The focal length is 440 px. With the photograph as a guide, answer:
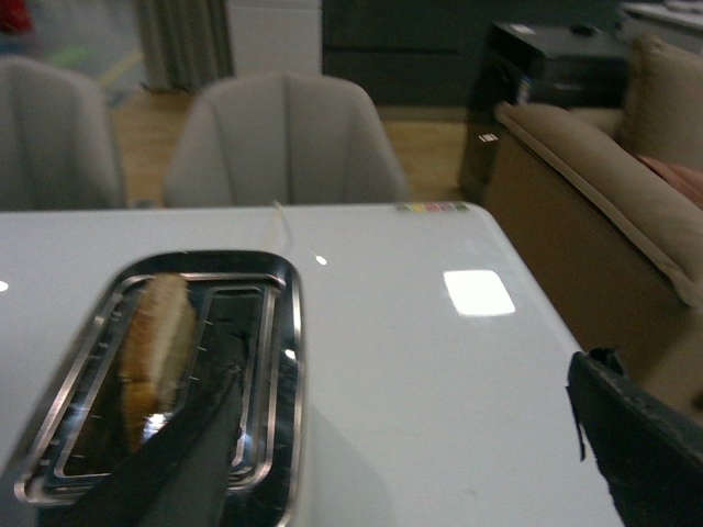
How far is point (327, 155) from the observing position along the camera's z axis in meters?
0.916

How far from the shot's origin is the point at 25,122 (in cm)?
82.8

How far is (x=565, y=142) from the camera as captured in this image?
4.227ft

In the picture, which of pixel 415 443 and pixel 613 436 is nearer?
pixel 613 436

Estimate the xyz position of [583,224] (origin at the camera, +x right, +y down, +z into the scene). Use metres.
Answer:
(0.625, -0.120, 1.178)

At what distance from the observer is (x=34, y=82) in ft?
2.713

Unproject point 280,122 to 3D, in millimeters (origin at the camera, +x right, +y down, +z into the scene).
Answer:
(-148, -300, 895)

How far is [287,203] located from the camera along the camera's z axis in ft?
3.107

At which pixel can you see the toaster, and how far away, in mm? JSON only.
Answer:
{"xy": [280, 363], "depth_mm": 277}

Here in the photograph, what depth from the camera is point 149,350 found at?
0.814 ft

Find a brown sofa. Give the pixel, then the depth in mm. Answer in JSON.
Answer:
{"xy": [593, 210], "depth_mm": 1138}

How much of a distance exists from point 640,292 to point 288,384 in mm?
1013

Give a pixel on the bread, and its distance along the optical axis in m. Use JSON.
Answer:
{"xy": [155, 342], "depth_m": 0.255}

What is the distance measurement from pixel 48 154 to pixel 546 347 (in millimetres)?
939

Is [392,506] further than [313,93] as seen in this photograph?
No

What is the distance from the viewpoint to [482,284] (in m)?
0.634

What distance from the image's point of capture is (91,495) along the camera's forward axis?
0.208ft

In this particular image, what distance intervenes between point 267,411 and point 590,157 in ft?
4.070

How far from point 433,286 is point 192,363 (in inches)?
16.05

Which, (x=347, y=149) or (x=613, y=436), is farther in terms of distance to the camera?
(x=347, y=149)
